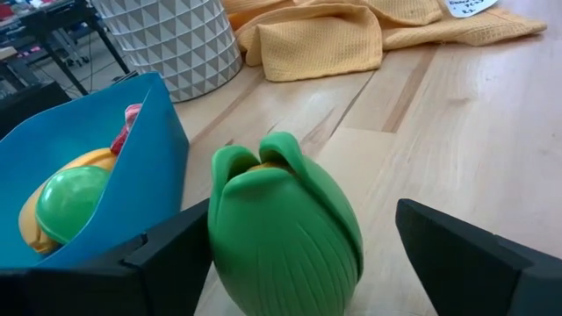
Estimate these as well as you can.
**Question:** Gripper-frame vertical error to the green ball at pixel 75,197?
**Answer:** 0.9 inches down

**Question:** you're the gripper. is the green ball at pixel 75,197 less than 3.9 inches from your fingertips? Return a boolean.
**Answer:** false

